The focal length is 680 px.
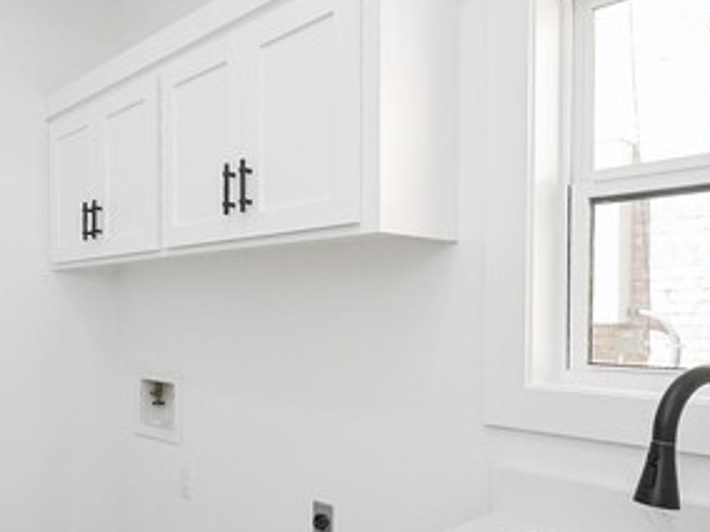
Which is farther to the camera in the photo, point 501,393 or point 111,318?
point 111,318

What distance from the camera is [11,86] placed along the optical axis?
234cm

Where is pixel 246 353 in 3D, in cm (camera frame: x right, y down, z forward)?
(-36, 28, 215)

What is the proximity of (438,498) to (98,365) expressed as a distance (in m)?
1.49

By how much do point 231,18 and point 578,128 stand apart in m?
0.85

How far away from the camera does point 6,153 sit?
7.57 ft

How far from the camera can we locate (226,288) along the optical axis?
2.22 metres

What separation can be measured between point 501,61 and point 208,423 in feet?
4.59

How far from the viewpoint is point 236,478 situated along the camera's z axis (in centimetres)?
215

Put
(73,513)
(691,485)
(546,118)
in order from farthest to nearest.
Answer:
1. (73,513)
2. (546,118)
3. (691,485)

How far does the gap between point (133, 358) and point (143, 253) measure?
2.49 ft

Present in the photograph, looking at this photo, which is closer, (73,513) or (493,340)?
(493,340)

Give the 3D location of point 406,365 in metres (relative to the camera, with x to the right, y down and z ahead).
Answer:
(0.11, 0.26, 1.78)

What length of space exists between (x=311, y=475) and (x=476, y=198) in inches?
35.2

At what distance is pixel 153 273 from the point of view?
2.49 m

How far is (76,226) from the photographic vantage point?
89.0 inches

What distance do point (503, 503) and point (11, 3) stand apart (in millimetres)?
2330

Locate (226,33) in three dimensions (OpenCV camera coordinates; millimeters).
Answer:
(-342, -592, 1753)

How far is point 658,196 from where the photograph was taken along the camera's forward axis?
164 cm

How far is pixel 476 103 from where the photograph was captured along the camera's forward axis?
170cm

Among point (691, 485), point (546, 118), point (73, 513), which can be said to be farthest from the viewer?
point (73, 513)

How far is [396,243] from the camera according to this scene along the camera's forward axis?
182 centimetres

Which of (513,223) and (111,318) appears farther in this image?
(111,318)
